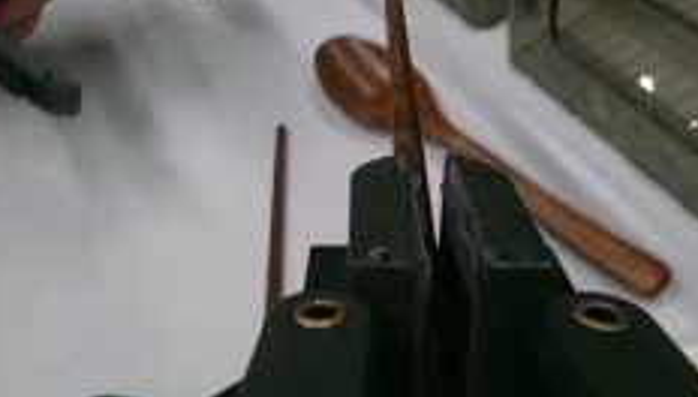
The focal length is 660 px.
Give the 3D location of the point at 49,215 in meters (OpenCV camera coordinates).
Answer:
(-0.136, 0.007, 0.299)

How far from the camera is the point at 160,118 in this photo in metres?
0.326

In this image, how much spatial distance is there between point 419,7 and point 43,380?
0.249 meters

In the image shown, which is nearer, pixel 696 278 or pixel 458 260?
pixel 458 260

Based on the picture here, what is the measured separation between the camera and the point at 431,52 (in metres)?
0.322

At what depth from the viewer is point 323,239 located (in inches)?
10.37

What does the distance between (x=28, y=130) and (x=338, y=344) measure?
0.324 m

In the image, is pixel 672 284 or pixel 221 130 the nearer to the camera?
pixel 672 284

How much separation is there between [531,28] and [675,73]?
7.8cm

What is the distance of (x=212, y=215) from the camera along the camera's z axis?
0.282 meters

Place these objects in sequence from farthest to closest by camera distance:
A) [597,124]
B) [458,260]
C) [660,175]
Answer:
[597,124] > [660,175] > [458,260]

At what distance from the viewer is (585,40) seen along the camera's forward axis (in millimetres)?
246

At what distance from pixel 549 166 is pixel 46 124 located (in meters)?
0.251

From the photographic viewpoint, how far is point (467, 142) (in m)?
0.268

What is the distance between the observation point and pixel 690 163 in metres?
0.228

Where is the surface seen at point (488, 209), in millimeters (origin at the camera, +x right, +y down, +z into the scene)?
(18, 1, 83)

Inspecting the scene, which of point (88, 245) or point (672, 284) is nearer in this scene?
point (672, 284)

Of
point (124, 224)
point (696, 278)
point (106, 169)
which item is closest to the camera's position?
point (696, 278)

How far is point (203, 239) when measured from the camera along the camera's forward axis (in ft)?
0.901

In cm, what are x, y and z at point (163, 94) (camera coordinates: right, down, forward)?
(-9.6, -5.4, 33.8)

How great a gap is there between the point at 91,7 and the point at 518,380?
1.308ft

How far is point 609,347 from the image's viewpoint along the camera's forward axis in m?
0.064

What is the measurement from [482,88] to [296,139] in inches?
3.52
